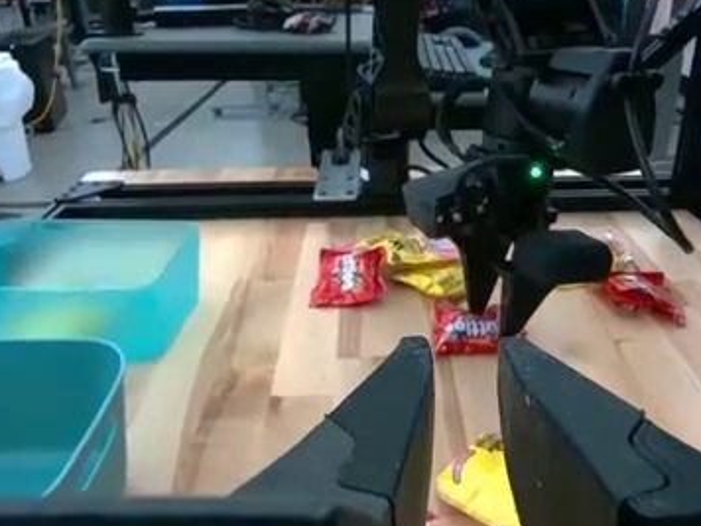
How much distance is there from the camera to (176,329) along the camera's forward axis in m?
0.53

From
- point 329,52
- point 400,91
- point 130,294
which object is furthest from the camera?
point 329,52

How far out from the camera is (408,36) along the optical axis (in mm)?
640

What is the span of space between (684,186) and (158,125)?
3.84 metres

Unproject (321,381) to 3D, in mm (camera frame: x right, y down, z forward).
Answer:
(-19, 85, 467)

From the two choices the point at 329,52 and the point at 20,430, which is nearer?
the point at 20,430

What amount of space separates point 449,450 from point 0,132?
367.2 centimetres

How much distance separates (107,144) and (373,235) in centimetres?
377.5

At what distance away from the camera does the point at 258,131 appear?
4.01m

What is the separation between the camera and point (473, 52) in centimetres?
124.7

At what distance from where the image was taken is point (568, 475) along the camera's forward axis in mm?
70

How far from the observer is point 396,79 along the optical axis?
66.0 centimetres

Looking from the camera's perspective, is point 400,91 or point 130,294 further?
point 400,91

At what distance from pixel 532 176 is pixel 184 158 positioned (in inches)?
130.53

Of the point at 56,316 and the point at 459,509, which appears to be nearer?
the point at 459,509

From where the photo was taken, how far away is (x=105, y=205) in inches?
29.70

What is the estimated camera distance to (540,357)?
0.309 ft

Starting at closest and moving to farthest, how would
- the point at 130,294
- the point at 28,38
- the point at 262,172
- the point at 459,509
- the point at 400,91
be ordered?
the point at 459,509 < the point at 130,294 < the point at 400,91 < the point at 262,172 < the point at 28,38

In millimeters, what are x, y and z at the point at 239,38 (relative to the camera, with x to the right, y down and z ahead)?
(-178, -365, 1049)

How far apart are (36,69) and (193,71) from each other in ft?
11.20

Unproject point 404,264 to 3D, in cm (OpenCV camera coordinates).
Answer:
(5.1, 0.2, 58.6)

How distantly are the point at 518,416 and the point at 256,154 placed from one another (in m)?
3.61

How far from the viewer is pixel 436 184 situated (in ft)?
1.48
